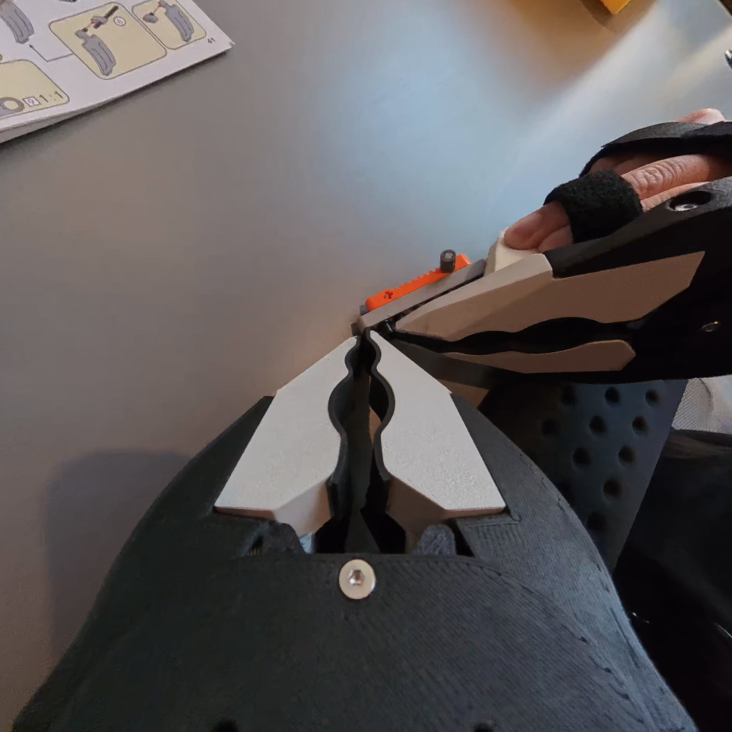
From this vantage point, how far off is the black perforated chair at (594, 455)? Answer in centimetres. Just the number.
15.9

From this vantage point, how far off is the orange toothed rack at (412, 287)? Answer in centimetres. Just the number.
15.2

From this vantage point, how far off is the point at (511, 140)? Answer in centimetres. Just the number.
21.9

